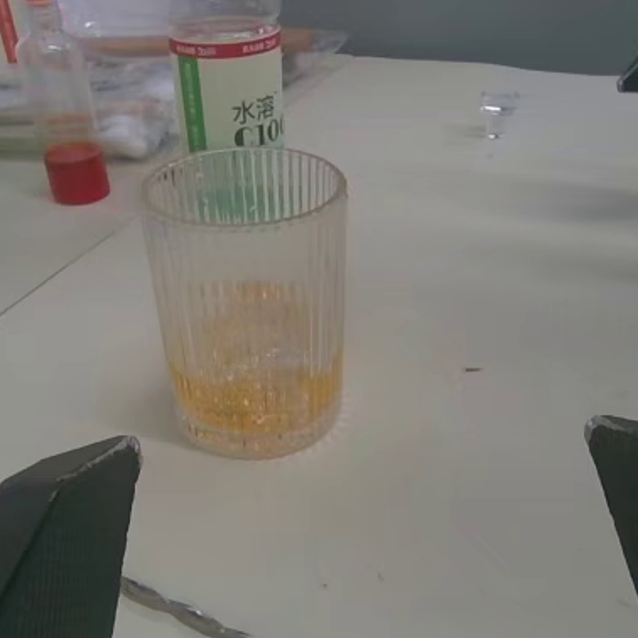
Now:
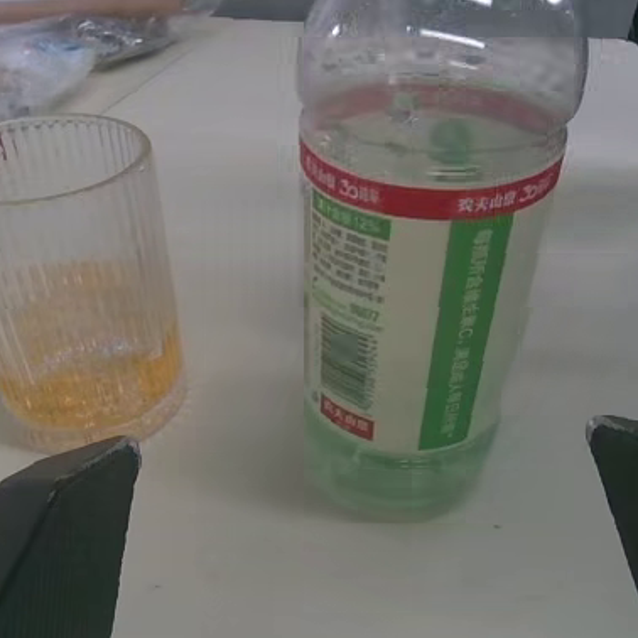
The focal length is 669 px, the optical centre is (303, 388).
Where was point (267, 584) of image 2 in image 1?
[433, 590]
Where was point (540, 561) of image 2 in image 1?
out of view
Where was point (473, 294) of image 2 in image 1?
moved
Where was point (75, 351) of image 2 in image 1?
[259, 362]
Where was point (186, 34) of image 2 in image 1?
[313, 70]
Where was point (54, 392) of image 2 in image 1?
[235, 398]
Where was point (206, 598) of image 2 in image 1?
[377, 597]
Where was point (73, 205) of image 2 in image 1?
[283, 230]
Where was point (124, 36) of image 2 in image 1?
hidden
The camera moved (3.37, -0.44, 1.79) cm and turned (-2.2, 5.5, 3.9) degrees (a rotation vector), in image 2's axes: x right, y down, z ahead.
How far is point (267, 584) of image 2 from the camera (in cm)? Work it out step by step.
Same point in image 1: (433, 590)
Lens distortion: small
Without the rotation = (433, 590) rotated by (2.2, -5.5, -3.9) degrees = (379, 553)
Shift in x = 379 - 267 = 112 px
Pixels from centre = 379 - 303 = 76 px
Depth = (focal length * move right - pixels from centre * move ahead) / shift = (669 * 3.37 - 76 * 1.79) / 112 = (2254.53 - 136.04) / 112 = 2118.49 / 112 = 18.9 cm
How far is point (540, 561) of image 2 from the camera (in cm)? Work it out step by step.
Same point in image 1: out of view, so can't triangulate
Estimated depth ~ 19.1 cm
